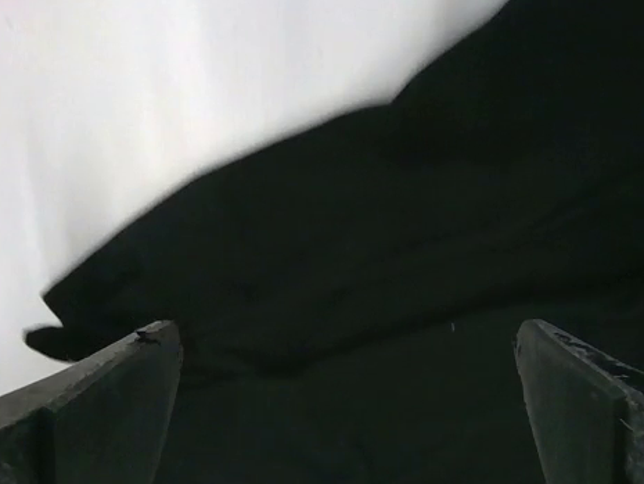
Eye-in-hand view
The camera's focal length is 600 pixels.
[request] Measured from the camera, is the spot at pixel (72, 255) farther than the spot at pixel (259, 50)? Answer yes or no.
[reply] Yes
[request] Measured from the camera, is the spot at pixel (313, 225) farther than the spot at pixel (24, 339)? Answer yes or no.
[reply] No
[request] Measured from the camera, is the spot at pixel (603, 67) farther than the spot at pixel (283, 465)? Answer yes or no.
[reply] No
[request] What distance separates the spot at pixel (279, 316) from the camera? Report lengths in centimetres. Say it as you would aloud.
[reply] Thirty-eight centimetres
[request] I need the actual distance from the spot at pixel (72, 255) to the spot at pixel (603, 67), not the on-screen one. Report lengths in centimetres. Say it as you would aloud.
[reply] Thirty-nine centimetres
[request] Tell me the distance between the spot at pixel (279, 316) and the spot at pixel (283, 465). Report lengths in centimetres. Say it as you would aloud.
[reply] Eleven centimetres
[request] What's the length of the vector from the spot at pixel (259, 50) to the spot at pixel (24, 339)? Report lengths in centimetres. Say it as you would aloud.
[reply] Thirty-five centimetres
